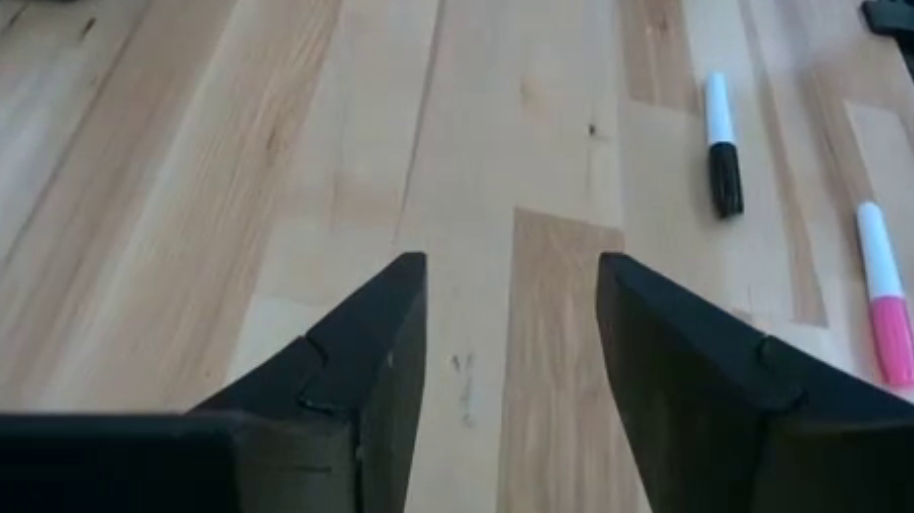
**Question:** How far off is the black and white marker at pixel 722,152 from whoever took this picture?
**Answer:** 28.7 centimeters

